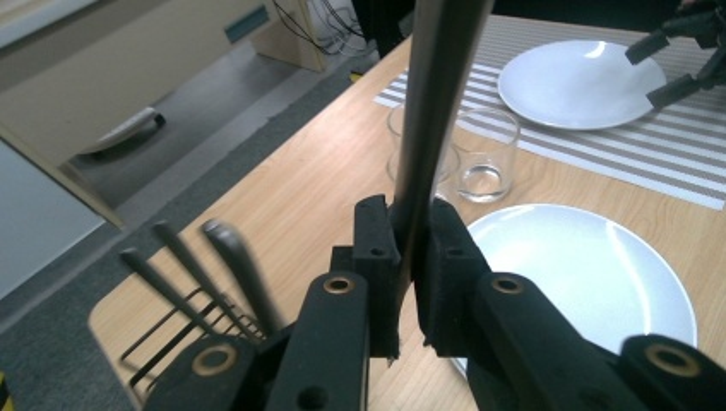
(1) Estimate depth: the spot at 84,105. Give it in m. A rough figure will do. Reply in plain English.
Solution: Measured from the camera, the spot at 84,105 is 1.24 m away.
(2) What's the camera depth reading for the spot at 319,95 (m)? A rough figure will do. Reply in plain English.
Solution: Along the camera's viewing axis, the spot at 319,95 is 1.75 m out.
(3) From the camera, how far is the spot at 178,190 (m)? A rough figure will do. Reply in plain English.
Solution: Along the camera's viewing axis, the spot at 178,190 is 1.53 m out.
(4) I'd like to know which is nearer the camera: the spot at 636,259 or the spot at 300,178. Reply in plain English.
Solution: From the camera's viewpoint, the closer of the spot at 636,259 and the spot at 300,178 is the spot at 636,259.
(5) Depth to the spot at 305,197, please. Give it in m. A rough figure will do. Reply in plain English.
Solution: Relative to the camera, the spot at 305,197 sits at a depth of 0.50 m.
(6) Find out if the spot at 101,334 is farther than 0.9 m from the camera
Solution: Nope
